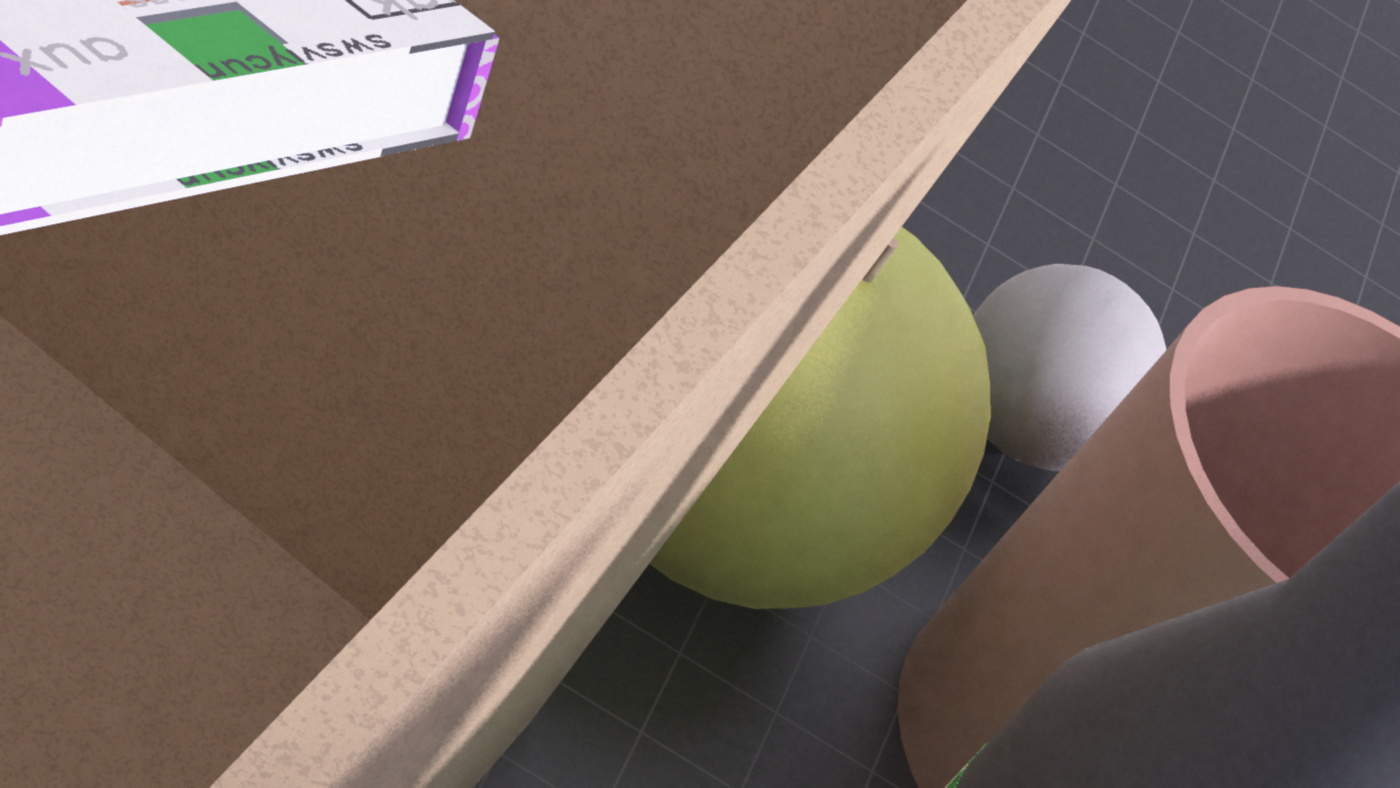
the spot at pixel column 1278, row 631-the spot at pixel column 735, row 725 closer to camera:
The spot at pixel column 1278, row 631
real distance the ball near column 1061, row 358 to the spot at pixel column 1190, row 601:
10.8 centimetres
the spot at pixel column 37, row 511 observed depth:
58.2 centimetres
distance camera to the ball near column 1061, row 358:
67.1 centimetres
distance from the spot at pixel column 1278, row 631 to the spot at pixel column 1224, row 257:
34.7 centimetres
